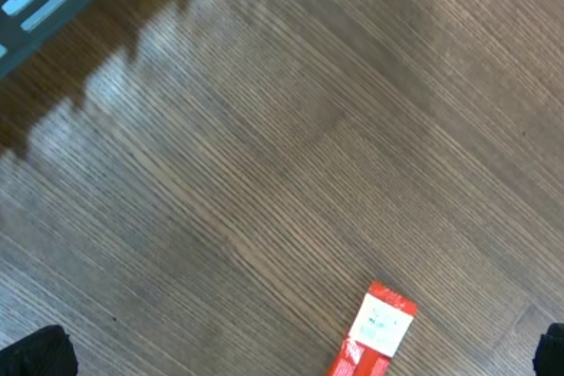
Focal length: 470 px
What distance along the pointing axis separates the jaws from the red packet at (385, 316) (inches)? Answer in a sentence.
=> Moving straight along its axis, the tool tip reaches the level of the red packet at (385, 316) after 5 in.
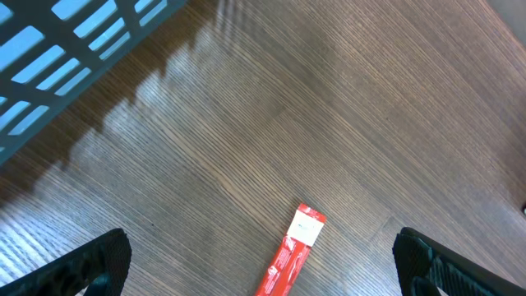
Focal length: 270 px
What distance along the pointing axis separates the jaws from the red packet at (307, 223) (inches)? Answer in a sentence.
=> Moving straight along its axis, the tool tip reaches the level of the red packet at (307, 223) after 5 in.
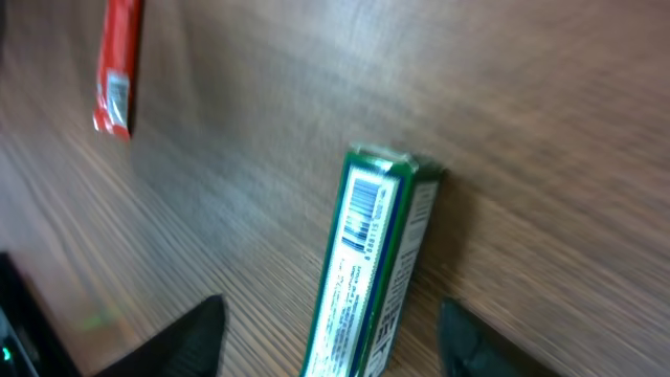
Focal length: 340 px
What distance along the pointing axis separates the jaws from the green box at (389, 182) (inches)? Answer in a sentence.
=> Moving straight along its axis, the tool tip reaches the level of the green box at (389, 182) after 1 in.
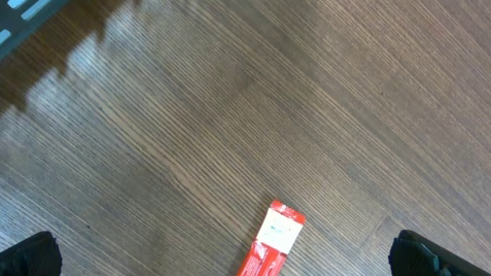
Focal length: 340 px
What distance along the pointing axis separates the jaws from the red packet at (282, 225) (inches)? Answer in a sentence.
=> Moving straight along its axis, the tool tip reaches the level of the red packet at (282, 225) after 5 in.
